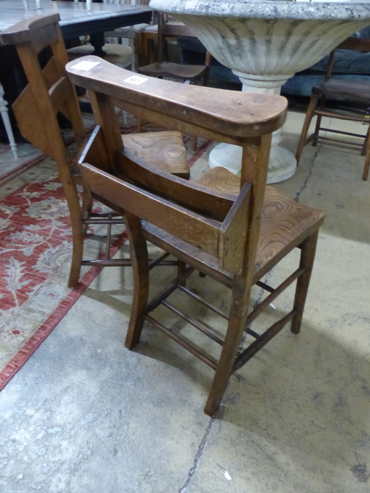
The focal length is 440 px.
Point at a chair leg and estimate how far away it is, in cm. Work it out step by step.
Pixel: (230, 343)
Edge pixels: (212, 415), (245, 279)
Size in the image = sqrt((245 - 212)^2 + (415 - 279)^2) = 140 px
True size ≈ 31.2 cm
Depth = focal length * true size / size in the image = 440 * 31.2 / 140 = 98.1 cm
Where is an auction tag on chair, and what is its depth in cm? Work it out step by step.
Pixel: (85, 65)
Edge pixels: (70, 67), (99, 63)
Size in the image = sqrt((99 - 70)^2 + (67 - 63)^2) = 29 px
True size ≈ 5.6 cm
Depth = focal length * true size / size in the image = 440 * 5.6 / 29 = 85.0 cm
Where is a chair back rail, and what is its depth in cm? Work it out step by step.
Pixel: (185, 101)
Edge pixels: (68, 74), (283, 123)
Size in the image = sqrt((283 - 68)^2 + (123 - 74)^2) = 221 px
True size ≈ 34.8 cm
Depth = focal length * true size / size in the image = 440 * 34.8 / 221 = 69.3 cm
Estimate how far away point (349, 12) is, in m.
1.364
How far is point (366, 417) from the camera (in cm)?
115.2
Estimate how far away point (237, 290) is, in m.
0.902
